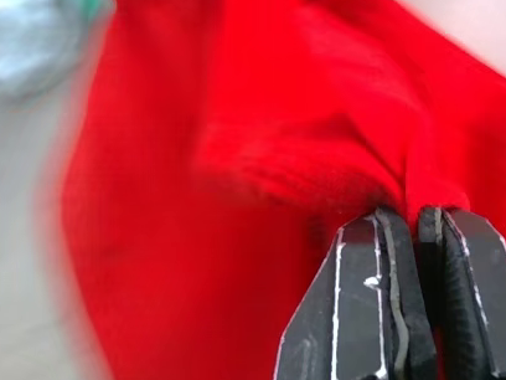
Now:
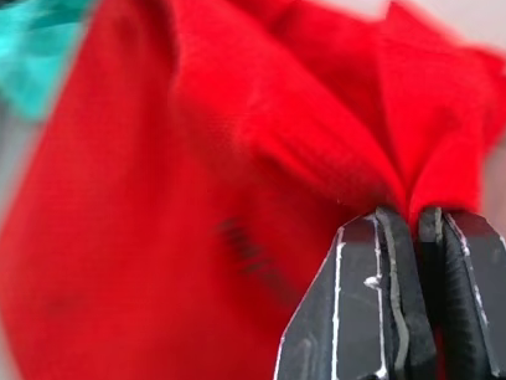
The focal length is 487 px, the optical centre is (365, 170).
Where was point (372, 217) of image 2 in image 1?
on the gripper
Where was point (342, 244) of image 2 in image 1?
on the gripper
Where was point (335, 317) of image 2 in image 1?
on the gripper
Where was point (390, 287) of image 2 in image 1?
on the gripper
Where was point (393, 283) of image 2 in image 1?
on the gripper
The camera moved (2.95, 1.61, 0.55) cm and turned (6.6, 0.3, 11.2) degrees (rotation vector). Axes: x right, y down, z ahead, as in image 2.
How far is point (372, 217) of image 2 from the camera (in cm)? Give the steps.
In image 1: it moves with the camera, so can't triangulate
Depth ≈ 8.3 cm
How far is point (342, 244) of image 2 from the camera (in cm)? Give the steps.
In image 1: it moves with the camera, so can't triangulate
Depth ≈ 7.5 cm
